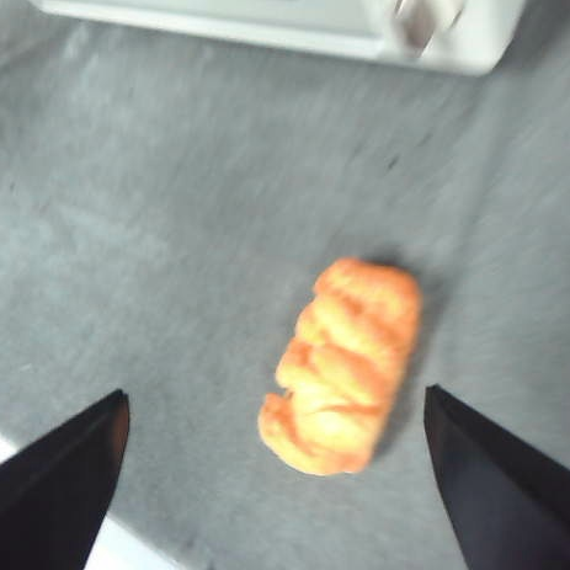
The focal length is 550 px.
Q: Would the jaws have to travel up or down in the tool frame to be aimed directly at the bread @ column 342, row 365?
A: down
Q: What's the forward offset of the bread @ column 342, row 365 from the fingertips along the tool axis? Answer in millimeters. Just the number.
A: 126
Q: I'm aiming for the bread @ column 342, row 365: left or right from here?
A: right
